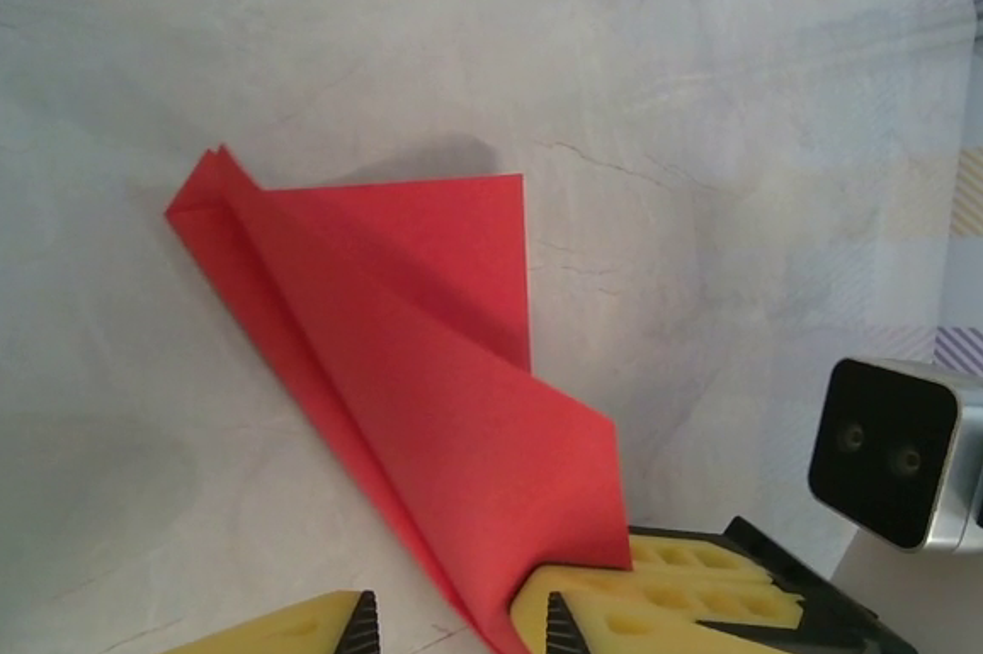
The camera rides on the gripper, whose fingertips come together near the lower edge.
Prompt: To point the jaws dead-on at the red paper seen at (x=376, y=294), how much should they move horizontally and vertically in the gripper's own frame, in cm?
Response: 1.5 left and 3.3 up

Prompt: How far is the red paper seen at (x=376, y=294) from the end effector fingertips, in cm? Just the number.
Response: 5.7

